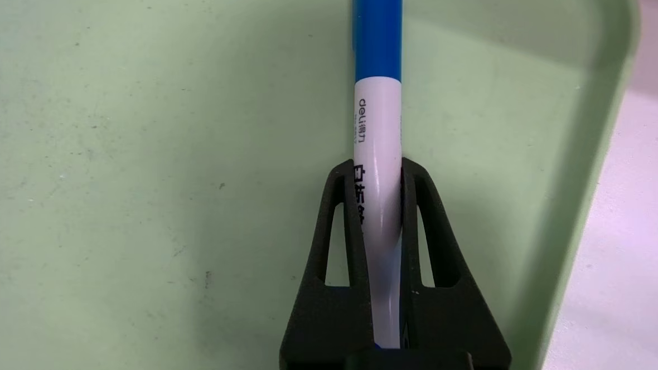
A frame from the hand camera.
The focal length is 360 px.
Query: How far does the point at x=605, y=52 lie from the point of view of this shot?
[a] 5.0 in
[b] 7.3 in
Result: [a]
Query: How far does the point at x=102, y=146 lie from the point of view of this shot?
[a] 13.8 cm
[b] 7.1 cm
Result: [a]
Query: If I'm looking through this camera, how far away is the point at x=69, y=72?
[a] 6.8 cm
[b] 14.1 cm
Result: [b]
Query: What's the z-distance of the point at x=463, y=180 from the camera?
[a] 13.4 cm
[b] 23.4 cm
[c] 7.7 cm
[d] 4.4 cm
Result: [a]
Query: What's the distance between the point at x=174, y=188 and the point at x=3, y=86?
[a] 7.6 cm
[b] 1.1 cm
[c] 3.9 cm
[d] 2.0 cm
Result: [a]
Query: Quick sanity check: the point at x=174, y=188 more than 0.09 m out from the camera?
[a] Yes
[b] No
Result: [a]
